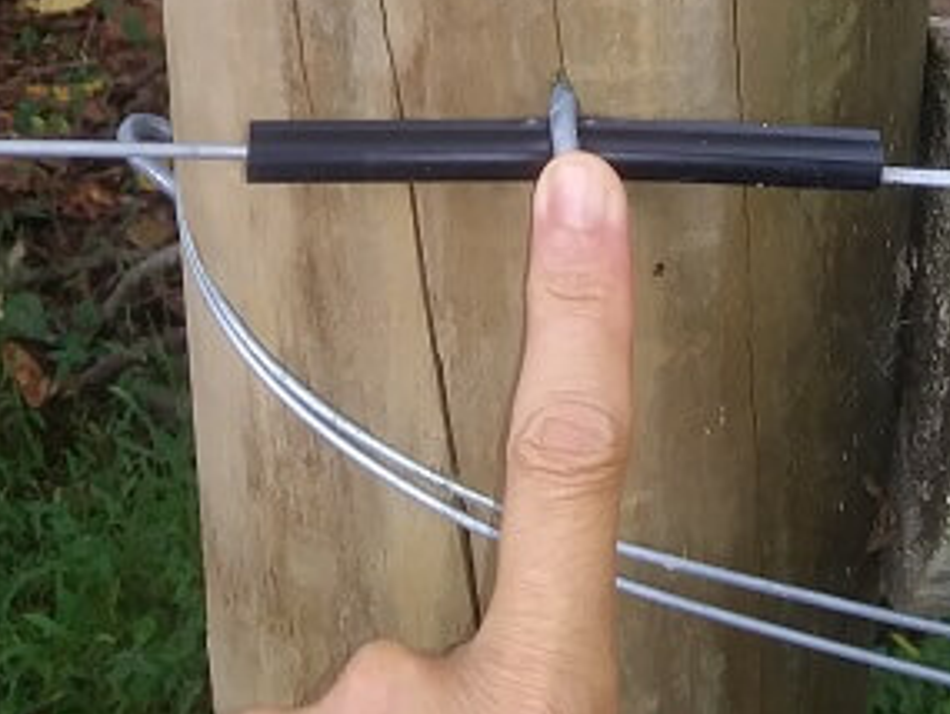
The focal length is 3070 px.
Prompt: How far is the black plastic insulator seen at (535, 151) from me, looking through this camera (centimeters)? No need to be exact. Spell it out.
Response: Fifty-one centimetres

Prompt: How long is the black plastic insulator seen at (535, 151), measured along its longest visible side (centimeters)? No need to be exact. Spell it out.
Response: Ten centimetres

